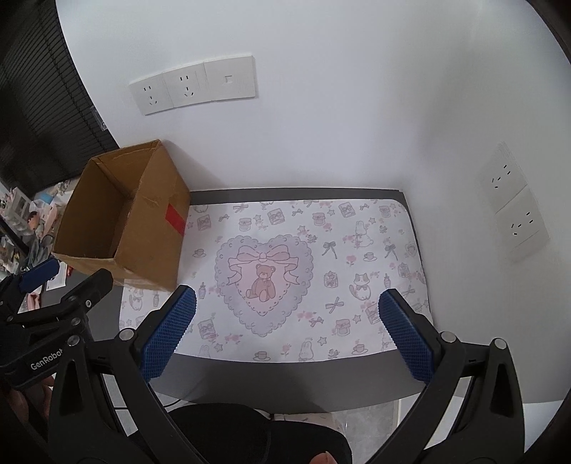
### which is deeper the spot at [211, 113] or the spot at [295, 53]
the spot at [211, 113]

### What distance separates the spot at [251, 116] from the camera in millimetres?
approx. 403 millimeters

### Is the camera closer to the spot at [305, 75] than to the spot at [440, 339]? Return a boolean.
false

